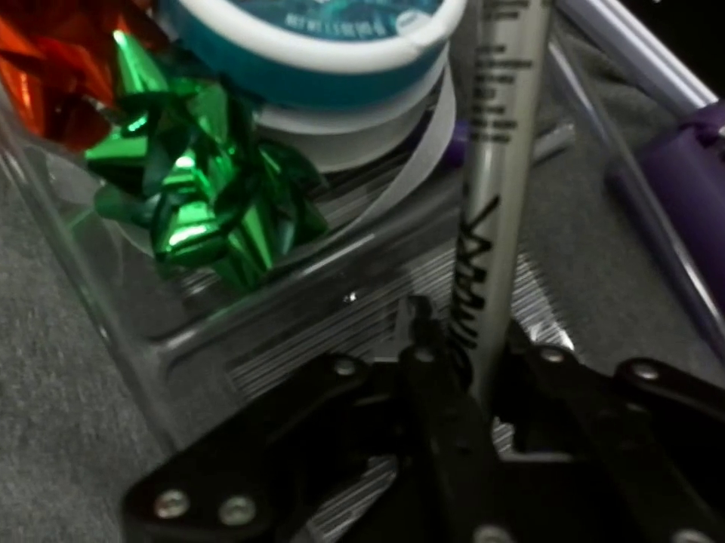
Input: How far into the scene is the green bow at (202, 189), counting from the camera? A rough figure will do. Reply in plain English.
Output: The estimated depth of the green bow at (202, 189) from the camera is 13 cm.
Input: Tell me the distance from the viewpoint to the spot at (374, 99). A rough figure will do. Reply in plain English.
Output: In camera coordinates, the spot at (374, 99) has a depth of 14 cm.
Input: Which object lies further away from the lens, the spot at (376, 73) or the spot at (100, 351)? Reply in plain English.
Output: Comparing the spot at (376, 73) with the spot at (100, 351), the object at greater depth is the spot at (100, 351).
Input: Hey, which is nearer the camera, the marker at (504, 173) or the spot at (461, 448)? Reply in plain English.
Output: Of the marker at (504, 173) and the spot at (461, 448), the one in front from the camera's view is the spot at (461, 448).
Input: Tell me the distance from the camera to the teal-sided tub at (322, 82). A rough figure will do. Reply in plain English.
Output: The camera is separated from the teal-sided tub at (322, 82) by 13 cm.
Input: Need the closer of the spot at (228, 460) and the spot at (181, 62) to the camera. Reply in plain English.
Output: Comparing the spot at (228, 460) and the spot at (181, 62), the smaller distance from the camera belongs to the spot at (228, 460).
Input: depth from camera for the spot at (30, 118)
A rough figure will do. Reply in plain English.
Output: The estimated depth of the spot at (30, 118) from the camera is 12 cm.
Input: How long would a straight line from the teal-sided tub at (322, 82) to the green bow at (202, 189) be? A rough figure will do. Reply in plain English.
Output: Measured in 3D, the distance from the teal-sided tub at (322, 82) to the green bow at (202, 189) is 4 cm.
